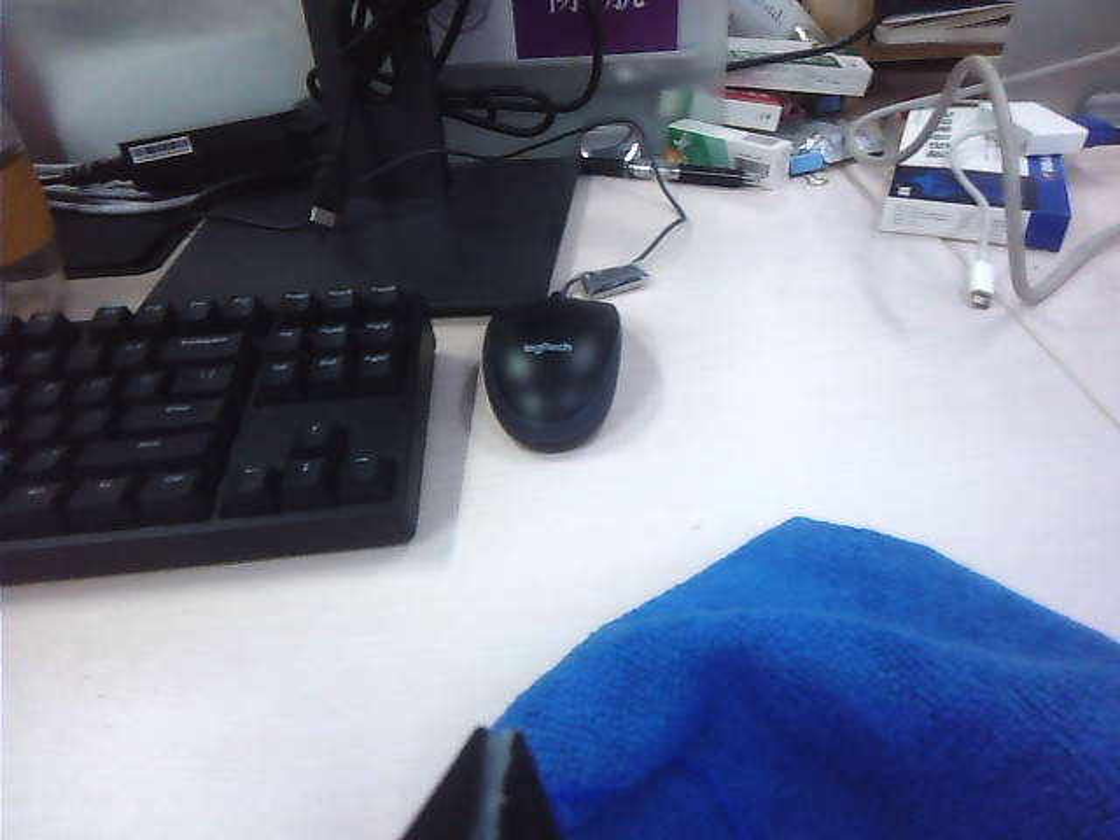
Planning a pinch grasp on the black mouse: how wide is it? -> about 6 cm
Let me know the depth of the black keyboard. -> about 30 cm
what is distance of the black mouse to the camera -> about 33 cm
